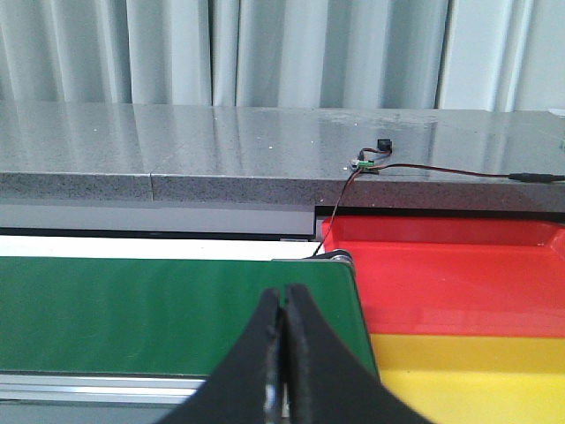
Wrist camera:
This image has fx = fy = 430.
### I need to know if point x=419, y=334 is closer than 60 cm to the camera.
yes

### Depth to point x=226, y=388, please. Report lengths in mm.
That's 70 mm.

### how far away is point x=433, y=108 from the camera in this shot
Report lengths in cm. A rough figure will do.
115 cm.

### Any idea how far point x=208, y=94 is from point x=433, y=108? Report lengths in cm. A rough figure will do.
approx 59 cm

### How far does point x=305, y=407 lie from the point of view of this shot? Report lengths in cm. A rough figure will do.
Looks like 6 cm.

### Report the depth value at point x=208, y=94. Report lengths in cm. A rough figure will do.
I'd say 114 cm.

